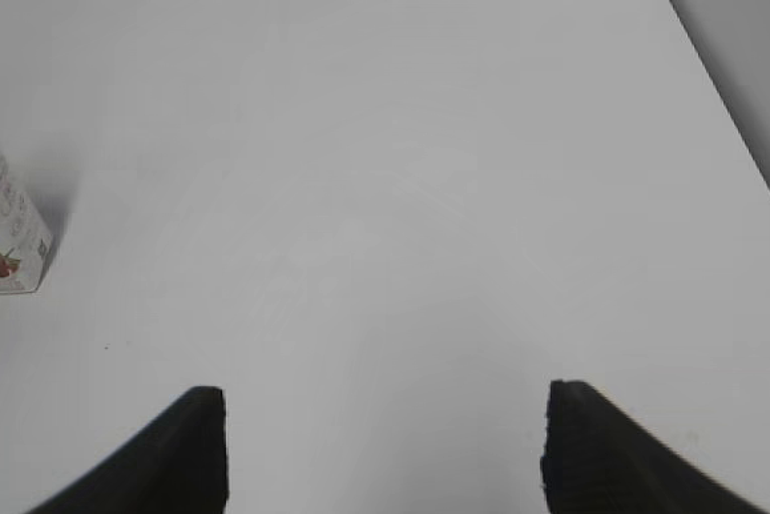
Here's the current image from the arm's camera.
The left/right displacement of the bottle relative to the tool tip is 227 mm left.
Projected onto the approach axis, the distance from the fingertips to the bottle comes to 283 mm.
